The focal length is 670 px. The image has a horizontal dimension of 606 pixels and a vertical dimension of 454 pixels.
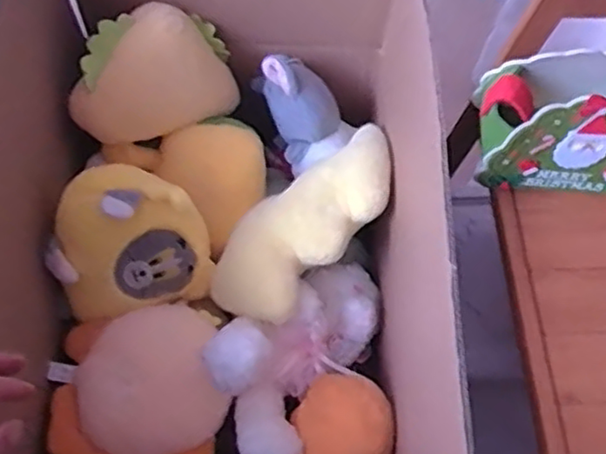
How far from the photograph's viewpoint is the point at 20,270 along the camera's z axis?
714 mm

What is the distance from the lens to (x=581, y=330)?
0.576 metres

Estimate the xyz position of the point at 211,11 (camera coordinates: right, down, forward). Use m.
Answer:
(-0.111, -0.260, 0.805)

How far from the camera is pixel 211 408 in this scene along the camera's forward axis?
74.2 cm

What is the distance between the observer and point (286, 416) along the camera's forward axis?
0.774m

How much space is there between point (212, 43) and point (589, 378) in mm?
572

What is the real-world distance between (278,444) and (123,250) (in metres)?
0.271

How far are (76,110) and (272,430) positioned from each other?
0.419 metres

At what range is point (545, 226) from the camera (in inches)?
24.37

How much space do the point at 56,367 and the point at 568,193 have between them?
1.903 feet

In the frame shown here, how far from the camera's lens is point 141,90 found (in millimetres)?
784

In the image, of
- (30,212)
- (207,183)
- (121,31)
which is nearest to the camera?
(30,212)

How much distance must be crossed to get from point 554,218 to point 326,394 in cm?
30.9

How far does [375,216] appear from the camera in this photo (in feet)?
2.572

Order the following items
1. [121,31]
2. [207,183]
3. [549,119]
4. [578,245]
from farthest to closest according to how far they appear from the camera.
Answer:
[207,183], [121,31], [578,245], [549,119]

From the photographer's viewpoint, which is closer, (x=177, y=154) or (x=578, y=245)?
(x=578, y=245)

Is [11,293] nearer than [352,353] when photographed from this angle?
Yes

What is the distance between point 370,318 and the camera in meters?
0.815

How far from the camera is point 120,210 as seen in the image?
700 mm

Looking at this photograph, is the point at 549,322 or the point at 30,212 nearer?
the point at 549,322

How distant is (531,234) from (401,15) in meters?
0.337

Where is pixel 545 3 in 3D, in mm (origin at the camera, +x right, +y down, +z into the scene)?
(197, -182, 542)

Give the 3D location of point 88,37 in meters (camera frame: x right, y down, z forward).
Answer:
(-0.244, -0.215, 0.759)
